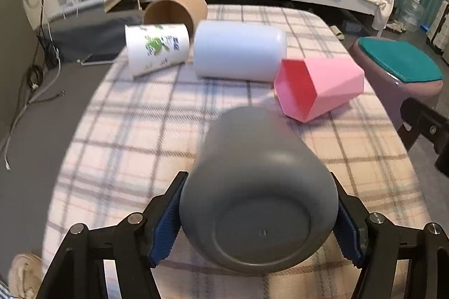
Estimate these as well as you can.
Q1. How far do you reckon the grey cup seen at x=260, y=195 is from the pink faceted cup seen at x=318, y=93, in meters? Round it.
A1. The pink faceted cup seen at x=318, y=93 lies at a distance from the grey cup seen at x=260, y=195 of about 0.13 m.

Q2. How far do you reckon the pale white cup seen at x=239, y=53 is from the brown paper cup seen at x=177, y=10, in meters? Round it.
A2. The brown paper cup seen at x=177, y=10 lies at a distance from the pale white cup seen at x=239, y=53 of about 0.15 m.

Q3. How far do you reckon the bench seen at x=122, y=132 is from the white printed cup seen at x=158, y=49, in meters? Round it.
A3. The white printed cup seen at x=158, y=49 lies at a distance from the bench seen at x=122, y=132 of about 0.11 m.

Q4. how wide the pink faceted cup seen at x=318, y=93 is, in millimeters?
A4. The width of the pink faceted cup seen at x=318, y=93 is 58 mm.

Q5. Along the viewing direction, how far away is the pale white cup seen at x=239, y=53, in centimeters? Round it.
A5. The distance from the camera to the pale white cup seen at x=239, y=53 is 23 cm.

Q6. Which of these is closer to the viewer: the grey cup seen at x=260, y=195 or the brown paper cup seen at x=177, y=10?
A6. The grey cup seen at x=260, y=195 and the brown paper cup seen at x=177, y=10 differ in depth, and the closer of them is the grey cup.

